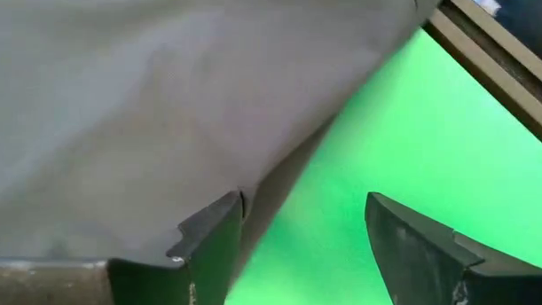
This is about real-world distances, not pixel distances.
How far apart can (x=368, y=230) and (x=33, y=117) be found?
0.175m

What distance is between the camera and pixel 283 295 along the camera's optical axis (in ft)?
0.383

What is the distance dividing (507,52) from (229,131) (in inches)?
4.64

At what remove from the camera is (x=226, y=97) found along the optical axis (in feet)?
0.431

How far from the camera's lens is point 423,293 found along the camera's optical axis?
0.224ft

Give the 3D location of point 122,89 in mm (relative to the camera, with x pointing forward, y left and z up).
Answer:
(141, 73, 31)

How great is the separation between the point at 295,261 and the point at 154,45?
121 millimetres

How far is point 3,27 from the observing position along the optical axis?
0.162 m

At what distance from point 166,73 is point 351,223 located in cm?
10.9

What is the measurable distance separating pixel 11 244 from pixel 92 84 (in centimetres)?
8.9

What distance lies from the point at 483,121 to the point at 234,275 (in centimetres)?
12.2

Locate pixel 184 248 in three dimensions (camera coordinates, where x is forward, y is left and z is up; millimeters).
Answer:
(63, 19, -21)

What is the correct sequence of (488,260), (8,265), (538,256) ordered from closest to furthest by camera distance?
(8,265) < (488,260) < (538,256)

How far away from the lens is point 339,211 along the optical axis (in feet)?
0.394

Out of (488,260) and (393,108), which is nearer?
(488,260)

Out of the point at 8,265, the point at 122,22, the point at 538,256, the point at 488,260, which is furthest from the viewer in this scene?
the point at 122,22

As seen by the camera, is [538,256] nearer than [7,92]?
Yes

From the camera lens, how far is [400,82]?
0.124 m

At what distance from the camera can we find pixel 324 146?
0.124 m

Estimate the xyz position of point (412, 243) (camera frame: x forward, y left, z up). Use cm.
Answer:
(7.2, -3.6, -2.3)

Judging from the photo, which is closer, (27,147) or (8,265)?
(8,265)

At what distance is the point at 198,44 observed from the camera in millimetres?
136

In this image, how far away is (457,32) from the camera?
119mm
